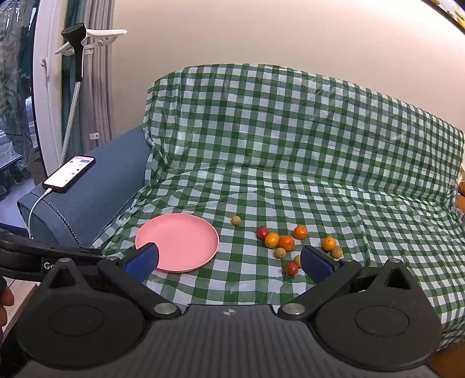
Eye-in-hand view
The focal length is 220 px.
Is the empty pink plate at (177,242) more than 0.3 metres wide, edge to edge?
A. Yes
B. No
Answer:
B. No
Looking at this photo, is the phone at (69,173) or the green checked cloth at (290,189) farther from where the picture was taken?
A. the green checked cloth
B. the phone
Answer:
A. the green checked cloth
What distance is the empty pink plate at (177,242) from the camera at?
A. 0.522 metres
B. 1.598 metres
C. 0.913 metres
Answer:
A. 0.522 metres
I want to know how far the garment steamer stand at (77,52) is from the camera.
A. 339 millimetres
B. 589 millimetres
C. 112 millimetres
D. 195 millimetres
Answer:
B. 589 millimetres
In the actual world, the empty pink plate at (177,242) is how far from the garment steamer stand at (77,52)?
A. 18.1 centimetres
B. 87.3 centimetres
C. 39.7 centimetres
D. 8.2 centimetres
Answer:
B. 87.3 centimetres
